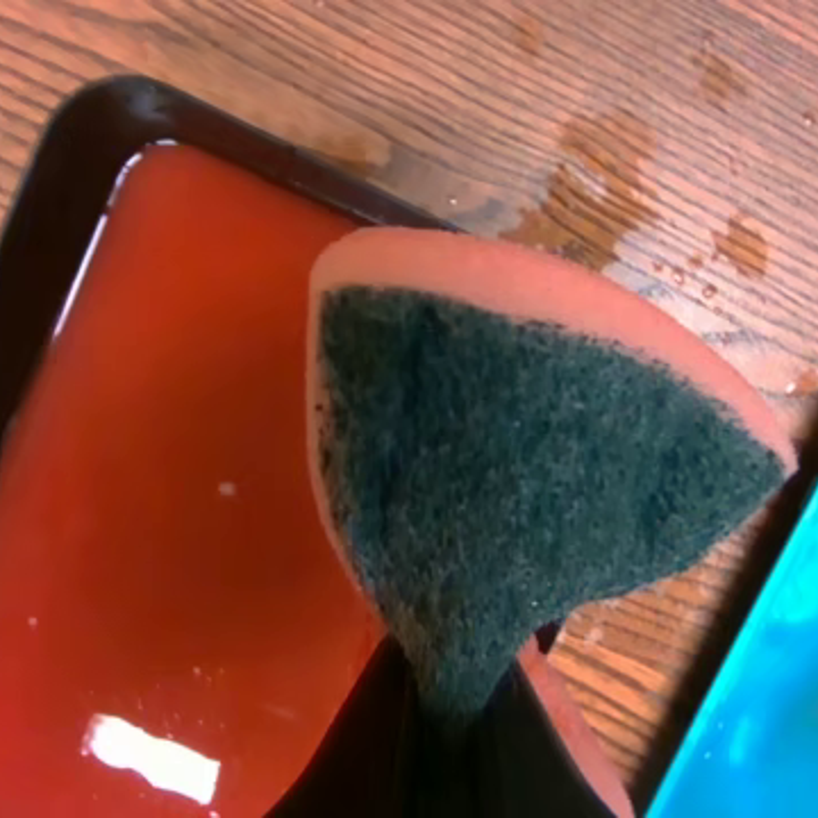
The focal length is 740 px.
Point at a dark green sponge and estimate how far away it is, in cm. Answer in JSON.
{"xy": [541, 473], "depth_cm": 7.4}
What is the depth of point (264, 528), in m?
0.246
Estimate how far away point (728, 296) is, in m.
0.248
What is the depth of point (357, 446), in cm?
7.6
